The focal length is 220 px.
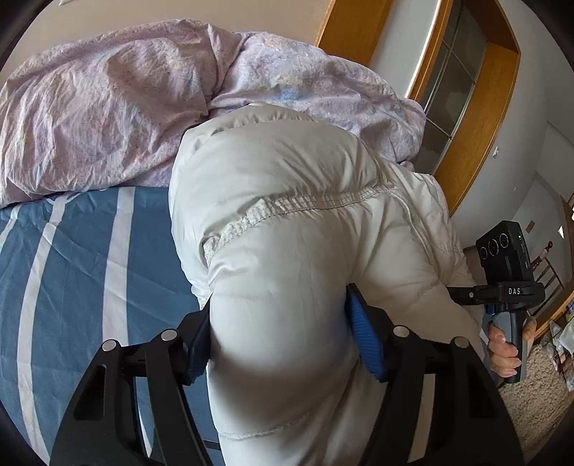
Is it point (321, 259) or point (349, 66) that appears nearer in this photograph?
point (321, 259)

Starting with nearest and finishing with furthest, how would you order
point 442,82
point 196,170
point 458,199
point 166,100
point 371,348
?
1. point 371,348
2. point 196,170
3. point 166,100
4. point 442,82
5. point 458,199

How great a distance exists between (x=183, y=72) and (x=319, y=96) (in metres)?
0.256

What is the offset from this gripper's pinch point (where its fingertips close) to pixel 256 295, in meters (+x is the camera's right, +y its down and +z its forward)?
(-0.013, -0.008, -0.038)

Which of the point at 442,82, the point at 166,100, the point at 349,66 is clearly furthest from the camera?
the point at 442,82

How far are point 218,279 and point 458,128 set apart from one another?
5.813 feet

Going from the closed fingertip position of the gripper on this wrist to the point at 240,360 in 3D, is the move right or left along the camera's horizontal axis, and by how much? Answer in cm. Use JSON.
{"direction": "left", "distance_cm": 1.9}

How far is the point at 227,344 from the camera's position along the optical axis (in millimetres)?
85

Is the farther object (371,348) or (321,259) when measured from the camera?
(321,259)

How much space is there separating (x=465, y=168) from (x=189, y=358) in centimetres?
170.6

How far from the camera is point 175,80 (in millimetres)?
264

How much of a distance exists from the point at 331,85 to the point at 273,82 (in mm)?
118

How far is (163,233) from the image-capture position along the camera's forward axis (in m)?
0.257

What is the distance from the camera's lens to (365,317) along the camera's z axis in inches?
3.36

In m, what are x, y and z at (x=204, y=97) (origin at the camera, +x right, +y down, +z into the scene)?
(-0.148, -0.245, 0.325)

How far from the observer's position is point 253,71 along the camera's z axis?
309mm

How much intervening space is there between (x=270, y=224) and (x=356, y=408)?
10.6 centimetres

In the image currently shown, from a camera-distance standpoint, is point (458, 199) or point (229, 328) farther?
point (458, 199)

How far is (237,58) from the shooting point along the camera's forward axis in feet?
1.021

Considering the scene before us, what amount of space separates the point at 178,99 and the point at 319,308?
14.64 inches

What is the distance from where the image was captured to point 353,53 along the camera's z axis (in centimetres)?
40.5

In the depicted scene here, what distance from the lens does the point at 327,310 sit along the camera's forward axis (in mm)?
97

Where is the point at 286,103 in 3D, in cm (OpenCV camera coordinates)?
(0.0, -23.1, 34.6)

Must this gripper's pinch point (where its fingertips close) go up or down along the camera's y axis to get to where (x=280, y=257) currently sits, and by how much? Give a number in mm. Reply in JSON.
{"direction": "up", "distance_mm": 23}

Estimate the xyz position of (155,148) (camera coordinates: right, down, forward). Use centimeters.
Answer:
(-19.3, -12.6, 26.9)

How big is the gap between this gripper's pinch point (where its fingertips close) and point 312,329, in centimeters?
4.3

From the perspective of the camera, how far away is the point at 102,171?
0.235m
